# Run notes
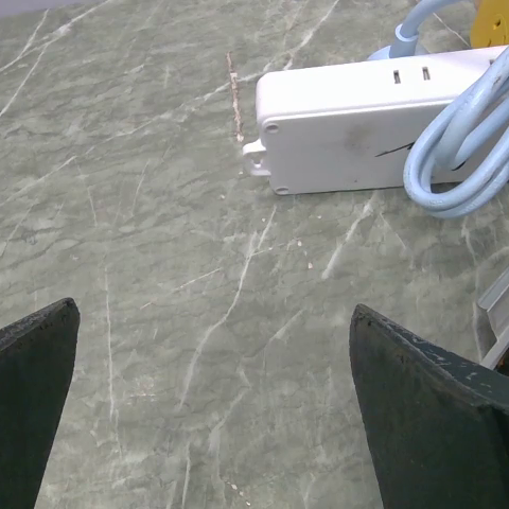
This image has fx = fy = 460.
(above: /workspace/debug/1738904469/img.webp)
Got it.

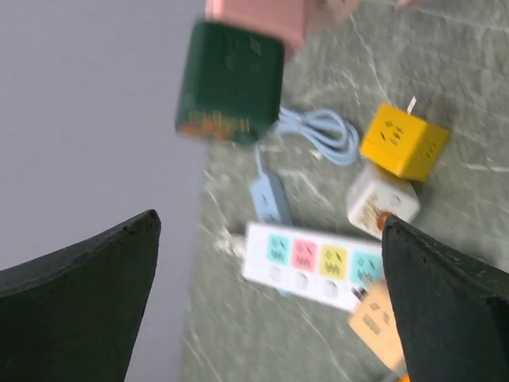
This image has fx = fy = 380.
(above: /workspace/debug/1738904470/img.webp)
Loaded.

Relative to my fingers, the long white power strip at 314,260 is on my right.
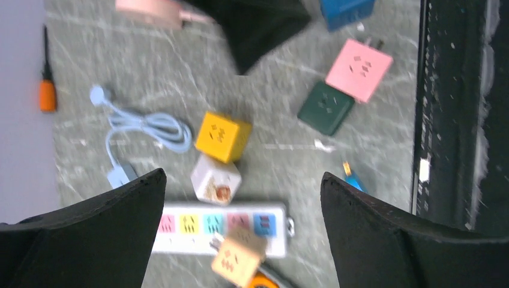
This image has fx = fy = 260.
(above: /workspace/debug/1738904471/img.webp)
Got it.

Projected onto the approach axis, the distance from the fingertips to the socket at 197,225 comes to 0.083 m.
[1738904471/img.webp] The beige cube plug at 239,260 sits 0.238 m from the gripper's fingertips.
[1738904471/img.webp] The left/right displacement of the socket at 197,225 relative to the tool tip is 0.085 m to the left.
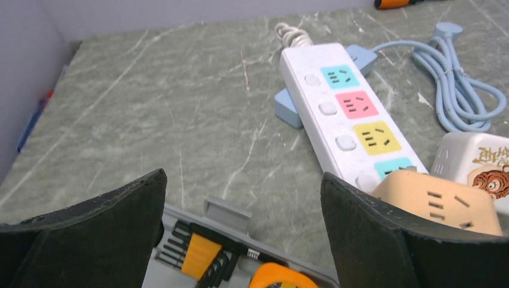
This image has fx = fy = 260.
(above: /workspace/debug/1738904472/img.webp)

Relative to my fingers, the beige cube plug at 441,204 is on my right.
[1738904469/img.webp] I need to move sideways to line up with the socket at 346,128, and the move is 0.061 m to the right.
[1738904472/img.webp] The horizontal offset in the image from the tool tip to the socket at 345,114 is 0.093 m to the right.
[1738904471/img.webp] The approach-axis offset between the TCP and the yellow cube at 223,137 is 0.167 m.
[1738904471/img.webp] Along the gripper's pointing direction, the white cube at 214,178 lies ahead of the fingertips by 0.119 m.
